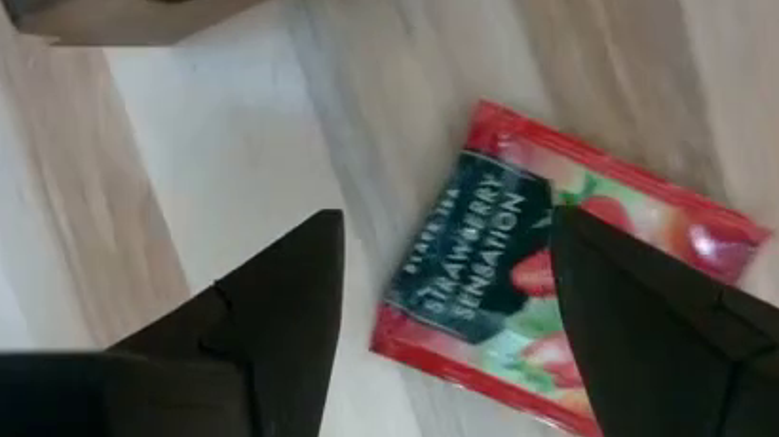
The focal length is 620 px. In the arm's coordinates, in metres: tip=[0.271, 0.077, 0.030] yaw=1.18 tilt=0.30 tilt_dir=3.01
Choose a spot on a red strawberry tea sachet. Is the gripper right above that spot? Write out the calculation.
Red strawberry tea sachet: pixel (470, 327)
Where the gripper would land: (451, 204)
Gap right in the picture ≈ 0.004 m
Gap up in the picture ≈ -0.029 m
Picture right, in the arm's axes = (cos(yaw), sin(yaw)) = (cos(1.18), sin(1.18)) = (0.381, 0.925)
Picture up, in the arm's axes = (-sin(yaw), cos(yaw)) = (-0.925, 0.381)
Move = gap right × picture right + gap up × picture up = 0.004 × (0.381, 0.925) + (-0.029) × (-0.925, 0.381) = (0.028, -0.007) m
Goal = tip + move = (0.271, 0.077) + (0.028, -0.007) = (0.299, 0.070) m
Length of the move = √(0.028² + (-0.007)²) = 0.029 m
Lined up (within 0.02 m)? 0.029 ≥ 0.02, so no
